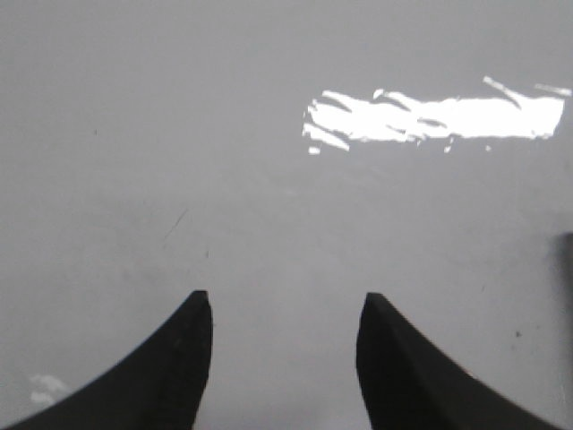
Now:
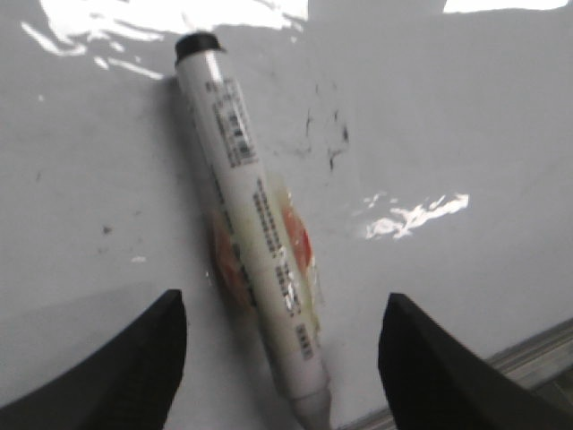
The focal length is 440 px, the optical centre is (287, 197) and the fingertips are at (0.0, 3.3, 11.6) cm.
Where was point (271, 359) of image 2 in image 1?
out of view
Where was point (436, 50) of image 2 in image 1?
out of view
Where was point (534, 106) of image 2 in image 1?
out of view
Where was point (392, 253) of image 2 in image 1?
out of view
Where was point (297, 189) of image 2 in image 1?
out of view
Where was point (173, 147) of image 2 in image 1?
[565, 283]
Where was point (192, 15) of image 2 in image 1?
out of view
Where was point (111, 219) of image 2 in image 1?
[521, 328]
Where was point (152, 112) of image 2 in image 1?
[553, 256]
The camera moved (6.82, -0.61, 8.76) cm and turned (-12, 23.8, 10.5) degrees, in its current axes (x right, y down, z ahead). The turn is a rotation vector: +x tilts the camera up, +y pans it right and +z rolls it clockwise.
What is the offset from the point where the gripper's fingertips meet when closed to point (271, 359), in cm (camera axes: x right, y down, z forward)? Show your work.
In image 1: out of view, so can't triangulate
Estimated depth ≈ 12.8 cm
Right of the camera = (x − centre x) × depth ÷ focal length = (271 − 287) × 12.8 ÷ 440 = -0.5 cm
Down from the camera = (y − centre y) × depth ÷ focal length = (359 − 197) × 12.8 ÷ 440 = 4.7 cm
Offset = (right, down, depth) − fingertips = (-0.5, 4.7, 12.8) − (0.0, 3.3, 11.6) = (-0.5, 1.4, 1.2) cm
Between the fingers? maybe
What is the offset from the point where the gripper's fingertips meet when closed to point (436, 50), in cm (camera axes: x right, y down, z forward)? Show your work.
In image 1: out of view, so can't triangulate
Estimated depth ≈ 18.6 cm
Right of the camera = (x − centre x) × depth ÷ focal length = (436 − 287) × 18.6 ÷ 440 = 6.3 cm
Down from the camera = (y − centre y) × depth ÷ focal length = (50 − 197) × 18.6 ÷ 440 = -6.2 cm
Offset = (right, down, depth) − fingertips = (6.3, -6.2, 18.6) − (0.0, 3.3, 11.6) = (6.3, -9.5, 7.0) cm
Between the fingers? no
